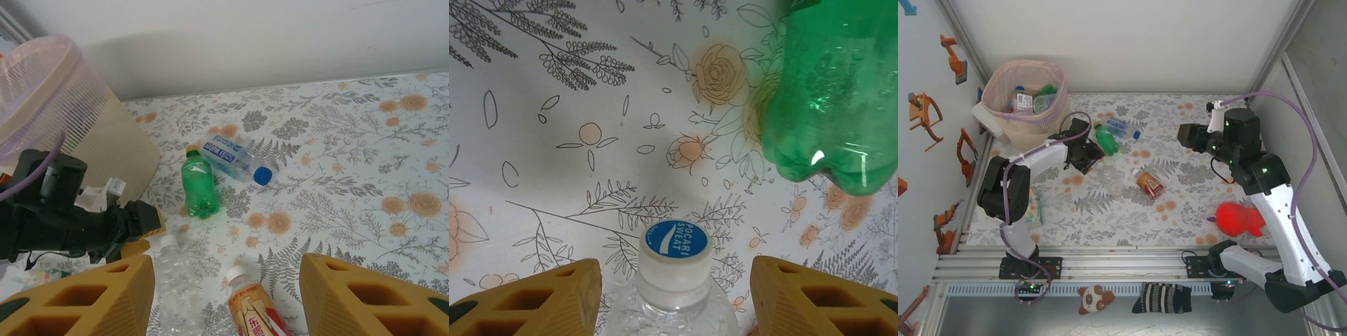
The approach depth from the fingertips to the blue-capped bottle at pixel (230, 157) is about 398 mm.
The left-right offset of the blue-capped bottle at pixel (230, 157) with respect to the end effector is 9 mm to the right.
